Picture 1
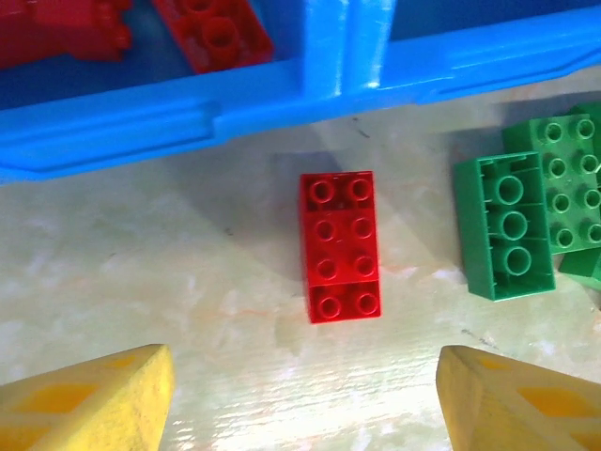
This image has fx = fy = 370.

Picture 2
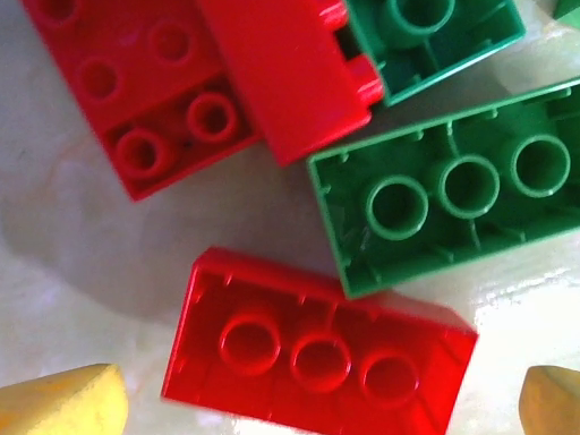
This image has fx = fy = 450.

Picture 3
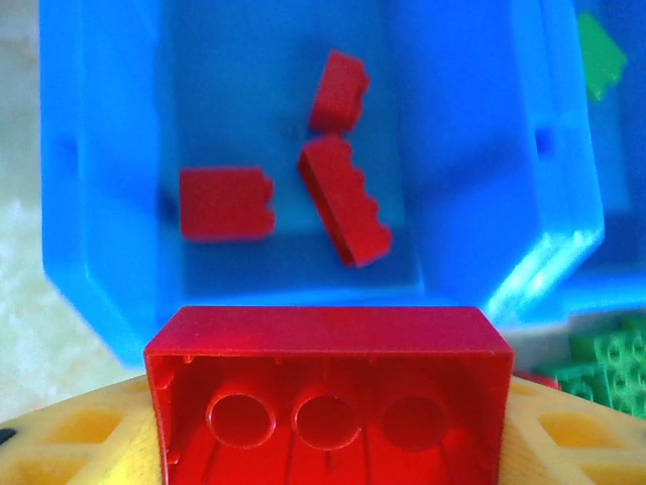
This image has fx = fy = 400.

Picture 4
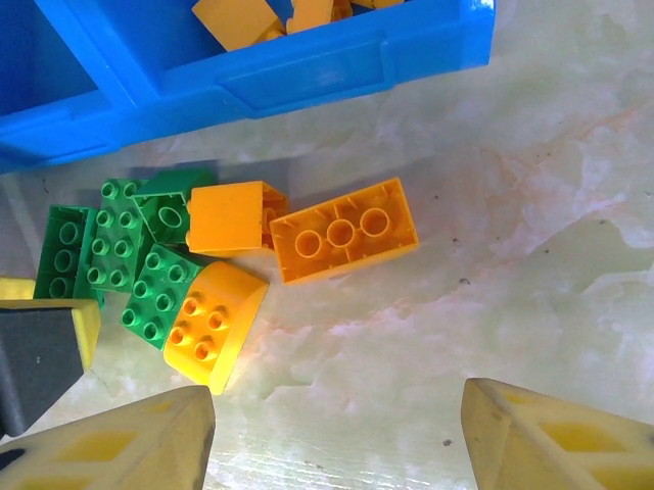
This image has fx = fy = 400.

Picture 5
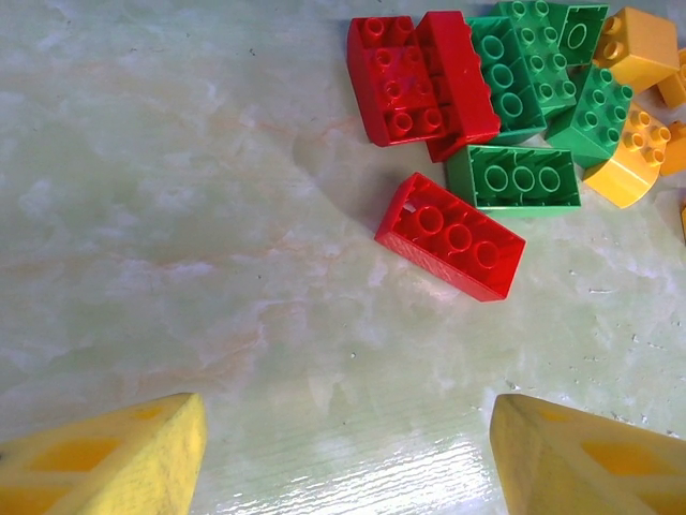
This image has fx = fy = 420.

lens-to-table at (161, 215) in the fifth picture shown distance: 17.5 centimeters.
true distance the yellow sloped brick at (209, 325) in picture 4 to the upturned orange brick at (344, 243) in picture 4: 7.6 centimeters.
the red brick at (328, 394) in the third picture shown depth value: 6.7 centimeters.
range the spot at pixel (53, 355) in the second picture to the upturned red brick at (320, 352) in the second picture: 7.2 centimeters.
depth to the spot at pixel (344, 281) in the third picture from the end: 22.1 centimeters.
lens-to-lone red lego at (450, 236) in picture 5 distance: 19.5 centimeters.
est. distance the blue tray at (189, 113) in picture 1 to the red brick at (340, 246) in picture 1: 8.0 centimeters.
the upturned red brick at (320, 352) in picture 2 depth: 10.0 centimeters.
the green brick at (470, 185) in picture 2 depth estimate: 9.7 centimeters.
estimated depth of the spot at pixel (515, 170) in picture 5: 20.7 centimeters.
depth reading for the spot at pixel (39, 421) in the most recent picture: 15.1 centimeters.
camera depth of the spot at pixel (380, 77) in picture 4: 17.3 centimeters.
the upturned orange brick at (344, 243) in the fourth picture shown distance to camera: 18.2 centimeters.
